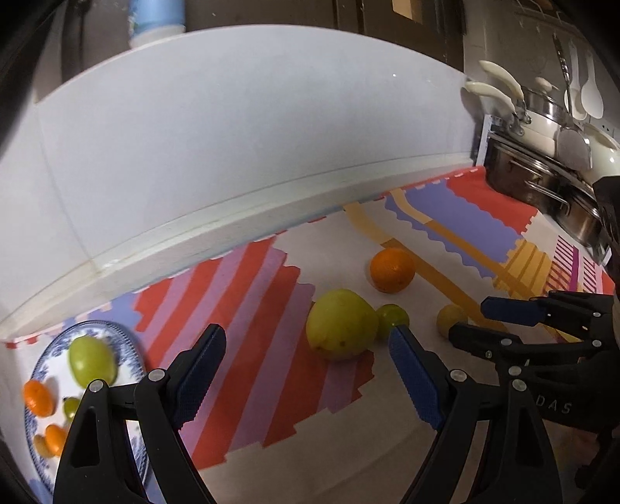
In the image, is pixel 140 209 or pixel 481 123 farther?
pixel 481 123

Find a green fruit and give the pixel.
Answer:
(92, 361)

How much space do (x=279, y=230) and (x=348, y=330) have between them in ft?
0.547

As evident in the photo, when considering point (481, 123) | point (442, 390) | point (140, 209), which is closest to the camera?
point (442, 390)

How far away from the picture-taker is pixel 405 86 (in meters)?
0.250

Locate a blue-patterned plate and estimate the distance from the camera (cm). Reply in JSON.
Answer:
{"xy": [116, 330], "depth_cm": 17.0}

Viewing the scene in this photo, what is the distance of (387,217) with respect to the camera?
1.000 feet

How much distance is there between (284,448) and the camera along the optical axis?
4.63 inches

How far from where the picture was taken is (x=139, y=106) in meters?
0.134

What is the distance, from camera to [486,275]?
21.7cm

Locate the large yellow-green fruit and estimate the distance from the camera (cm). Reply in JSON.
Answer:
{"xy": [341, 330], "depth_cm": 14.2}

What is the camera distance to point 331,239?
27.0 centimetres

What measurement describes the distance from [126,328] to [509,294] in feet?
1.342

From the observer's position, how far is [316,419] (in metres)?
0.133

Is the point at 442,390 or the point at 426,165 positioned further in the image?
the point at 426,165

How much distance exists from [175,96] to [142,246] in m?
0.155

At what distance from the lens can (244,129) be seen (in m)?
0.201

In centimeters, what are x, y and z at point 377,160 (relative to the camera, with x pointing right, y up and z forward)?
(10.1, 14.8, 31.1)

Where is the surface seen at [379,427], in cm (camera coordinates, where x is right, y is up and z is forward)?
(4.7, -10.7, 12.4)

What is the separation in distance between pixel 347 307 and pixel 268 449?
0.108m
